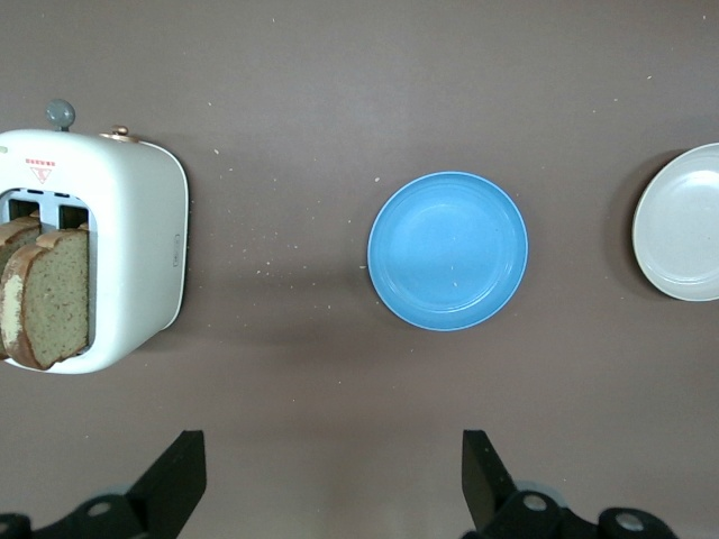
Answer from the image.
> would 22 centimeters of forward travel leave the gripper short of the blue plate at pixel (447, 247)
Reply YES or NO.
YES
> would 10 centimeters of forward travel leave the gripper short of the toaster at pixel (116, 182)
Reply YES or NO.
YES
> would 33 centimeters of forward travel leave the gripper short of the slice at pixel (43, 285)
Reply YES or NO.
NO
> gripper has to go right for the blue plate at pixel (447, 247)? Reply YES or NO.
YES
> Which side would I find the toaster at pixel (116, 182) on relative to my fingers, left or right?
Left
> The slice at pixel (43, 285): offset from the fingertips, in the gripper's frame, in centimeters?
23.9 centimeters to the left / 3.8 centimeters up / 17.4 centimeters forward
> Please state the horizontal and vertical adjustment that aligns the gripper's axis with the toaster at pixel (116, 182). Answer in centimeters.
20.7 centimeters to the left / 12.4 centimeters up
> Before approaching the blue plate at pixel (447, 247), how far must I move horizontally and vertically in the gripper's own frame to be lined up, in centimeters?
11.7 centimeters to the right / 6.2 centimeters up
